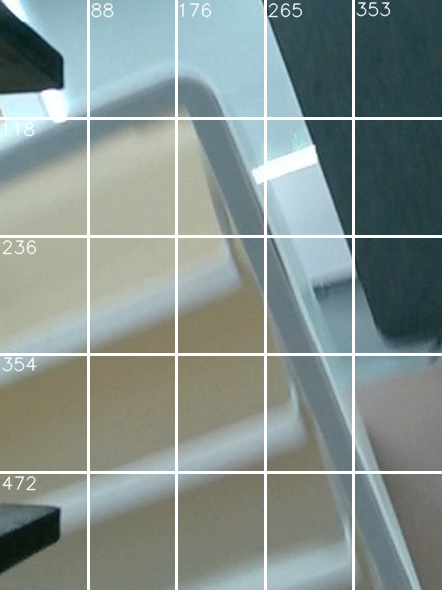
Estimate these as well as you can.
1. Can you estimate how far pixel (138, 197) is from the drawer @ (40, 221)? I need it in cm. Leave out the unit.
3.8
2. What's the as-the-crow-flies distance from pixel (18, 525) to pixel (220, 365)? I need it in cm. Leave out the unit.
14.0
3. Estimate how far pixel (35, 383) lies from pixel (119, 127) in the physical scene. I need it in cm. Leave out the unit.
10.4
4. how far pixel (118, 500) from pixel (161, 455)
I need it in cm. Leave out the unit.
2.7
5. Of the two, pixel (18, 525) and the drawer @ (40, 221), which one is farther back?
drawer @ (40, 221)
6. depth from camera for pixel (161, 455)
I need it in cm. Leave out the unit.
28.4
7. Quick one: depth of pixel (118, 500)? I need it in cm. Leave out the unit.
28.8
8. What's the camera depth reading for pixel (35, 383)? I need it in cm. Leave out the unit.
27.8
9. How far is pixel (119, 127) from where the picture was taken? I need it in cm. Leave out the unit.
24.4
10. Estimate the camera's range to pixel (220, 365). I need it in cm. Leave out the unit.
26.8
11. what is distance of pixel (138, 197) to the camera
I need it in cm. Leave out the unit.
25.6
